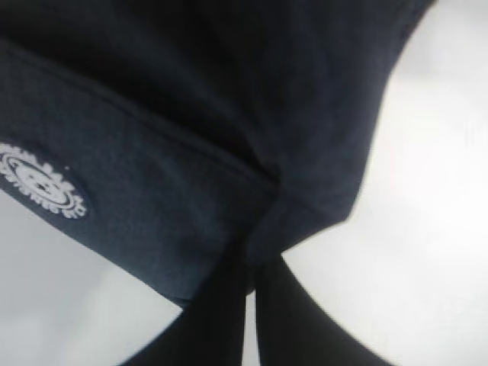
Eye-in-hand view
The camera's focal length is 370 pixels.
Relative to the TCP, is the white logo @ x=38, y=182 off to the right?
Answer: No.
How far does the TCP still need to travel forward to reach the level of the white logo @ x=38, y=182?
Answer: 0.4in.
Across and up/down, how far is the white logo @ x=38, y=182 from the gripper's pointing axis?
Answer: 2.6in left, then 1.2in up.
